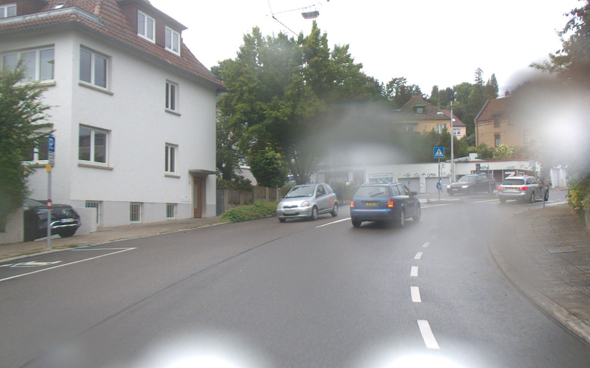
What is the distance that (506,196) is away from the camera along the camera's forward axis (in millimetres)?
28583

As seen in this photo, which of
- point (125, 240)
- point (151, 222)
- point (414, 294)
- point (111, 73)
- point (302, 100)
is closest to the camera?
point (414, 294)

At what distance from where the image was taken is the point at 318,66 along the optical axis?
1221 inches

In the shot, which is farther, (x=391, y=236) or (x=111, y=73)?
(x=111, y=73)

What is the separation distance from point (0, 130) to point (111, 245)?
197 inches

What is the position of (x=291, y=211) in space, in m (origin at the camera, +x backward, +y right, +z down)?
(-21.86, -0.15, 1.10)

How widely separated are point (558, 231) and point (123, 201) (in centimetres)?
1693

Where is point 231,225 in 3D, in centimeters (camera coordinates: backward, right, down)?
(-2216, -266, 164)

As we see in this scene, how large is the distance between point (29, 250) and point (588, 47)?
45.1ft

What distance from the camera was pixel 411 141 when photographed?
2581 inches

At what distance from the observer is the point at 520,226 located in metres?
15.7

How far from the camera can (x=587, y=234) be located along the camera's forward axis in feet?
41.1

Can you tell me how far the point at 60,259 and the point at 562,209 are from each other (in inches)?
709

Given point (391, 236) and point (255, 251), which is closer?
point (255, 251)

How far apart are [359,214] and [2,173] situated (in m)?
10.7

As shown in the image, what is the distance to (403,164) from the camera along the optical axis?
59.4 metres

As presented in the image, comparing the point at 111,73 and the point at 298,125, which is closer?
the point at 111,73

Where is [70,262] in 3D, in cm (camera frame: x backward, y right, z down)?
(-1183, -497, 166)

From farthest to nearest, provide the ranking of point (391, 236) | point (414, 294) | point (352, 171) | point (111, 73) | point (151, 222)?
point (352, 171), point (151, 222), point (111, 73), point (391, 236), point (414, 294)

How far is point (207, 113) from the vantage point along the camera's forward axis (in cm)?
2963

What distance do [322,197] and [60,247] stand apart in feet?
36.1

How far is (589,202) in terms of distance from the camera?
13.1m

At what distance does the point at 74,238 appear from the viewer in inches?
693
